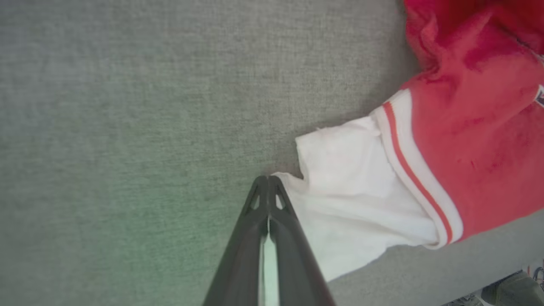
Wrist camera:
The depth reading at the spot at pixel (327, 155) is 99 millimetres.
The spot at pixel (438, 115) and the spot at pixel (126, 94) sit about 143 millimetres from each other.
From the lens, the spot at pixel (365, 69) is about 102 millimetres away.
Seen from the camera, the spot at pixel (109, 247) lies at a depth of 93 millimetres.
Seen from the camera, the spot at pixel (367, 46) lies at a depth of 100 millimetres.
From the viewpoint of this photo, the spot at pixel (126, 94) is 84 millimetres away.
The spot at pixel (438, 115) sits 101 millimetres from the camera.
